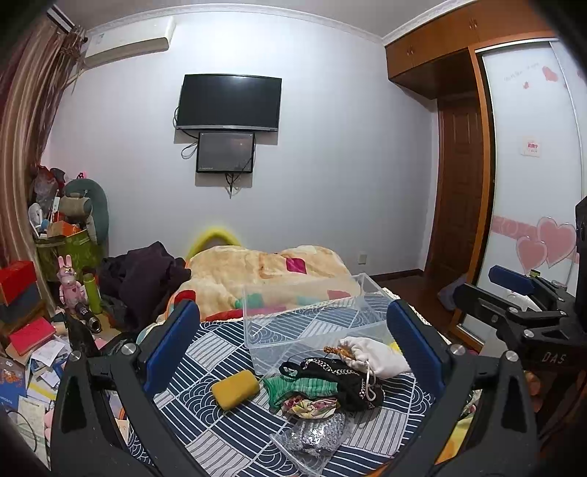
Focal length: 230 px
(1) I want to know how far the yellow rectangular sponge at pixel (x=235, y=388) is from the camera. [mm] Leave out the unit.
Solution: 241
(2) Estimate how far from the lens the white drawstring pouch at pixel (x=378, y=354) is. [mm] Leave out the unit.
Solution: 254
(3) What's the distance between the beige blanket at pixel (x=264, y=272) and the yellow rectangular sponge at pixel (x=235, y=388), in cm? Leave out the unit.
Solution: 61.7
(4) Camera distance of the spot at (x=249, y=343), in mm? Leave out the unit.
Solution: 278
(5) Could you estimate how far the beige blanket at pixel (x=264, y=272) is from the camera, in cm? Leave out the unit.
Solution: 85.3
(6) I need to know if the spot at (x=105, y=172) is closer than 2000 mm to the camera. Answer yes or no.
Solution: yes
